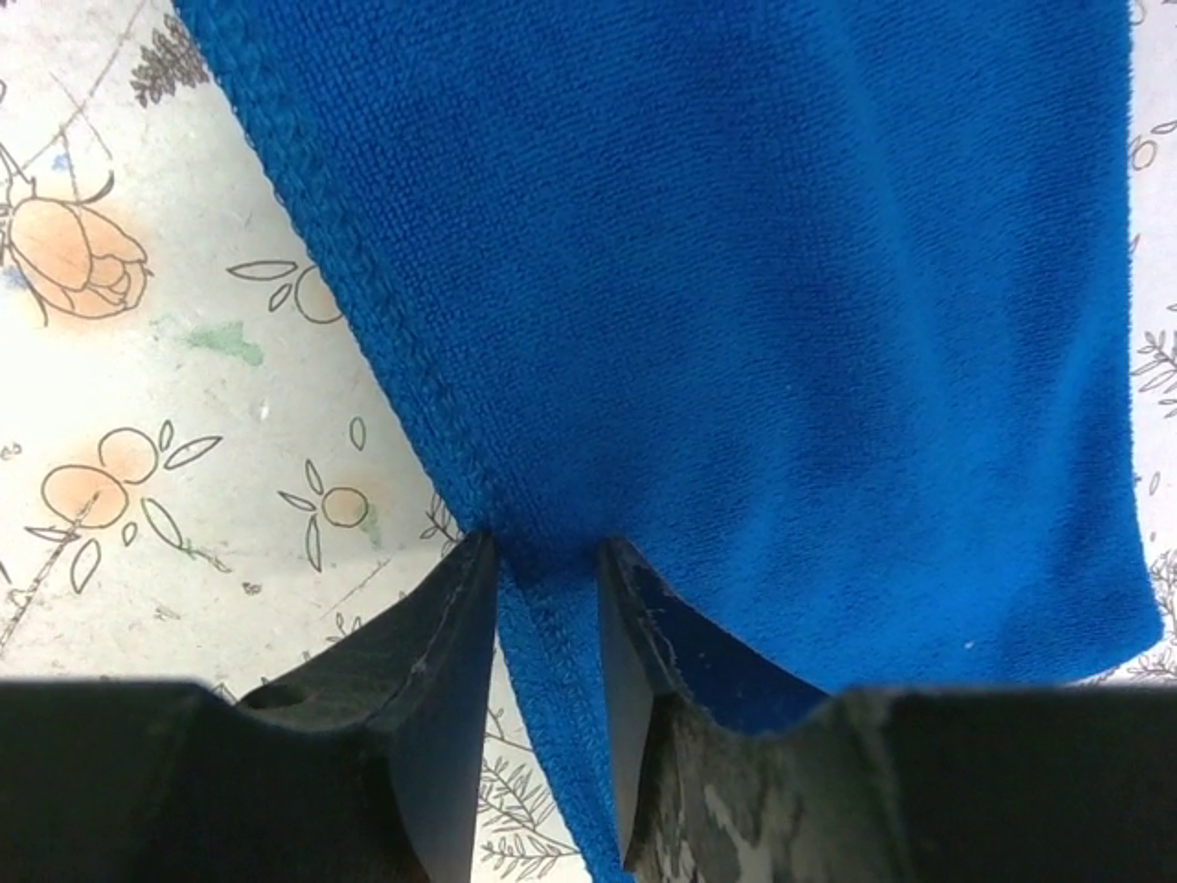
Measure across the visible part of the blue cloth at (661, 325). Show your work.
Actual span: about 14.3 cm
Edges: (409, 433), (1124, 130)
Apparent span = sqrt((1124 - 409)^2 + (433 - 130)^2) = 777 px
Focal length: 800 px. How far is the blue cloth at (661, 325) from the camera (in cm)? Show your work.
Depth = focal length * actual span / apparent span = 800 * 14.3 / 777 = 14.7 cm
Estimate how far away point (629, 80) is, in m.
0.121
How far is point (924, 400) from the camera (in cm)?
15.9
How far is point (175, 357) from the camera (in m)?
0.125
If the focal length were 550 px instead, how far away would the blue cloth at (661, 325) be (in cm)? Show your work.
Depth = focal length * actual span / apparent span = 550 * 14.3 / 777 = 10.1 cm
